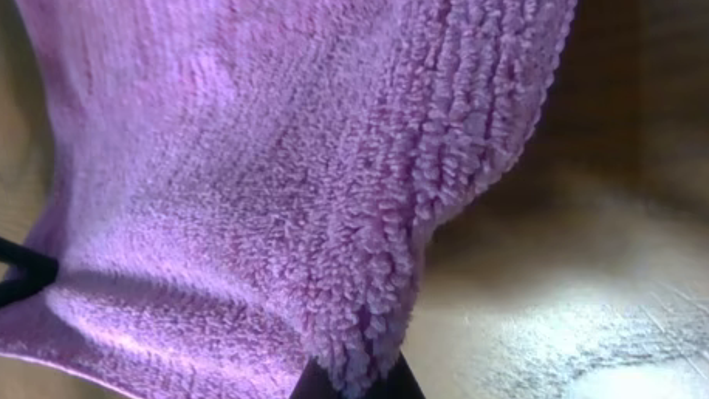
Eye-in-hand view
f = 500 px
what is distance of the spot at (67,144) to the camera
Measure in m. 0.282 m
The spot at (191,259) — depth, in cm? 19.9 cm
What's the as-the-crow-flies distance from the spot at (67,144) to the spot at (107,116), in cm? 5.3 cm
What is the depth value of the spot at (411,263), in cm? 9.4 cm
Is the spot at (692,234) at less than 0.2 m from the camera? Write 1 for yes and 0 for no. 1
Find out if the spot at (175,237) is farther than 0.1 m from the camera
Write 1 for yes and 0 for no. 1
